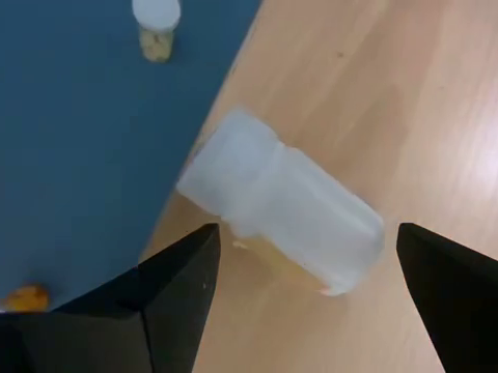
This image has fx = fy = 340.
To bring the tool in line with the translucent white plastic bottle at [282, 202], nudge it left.
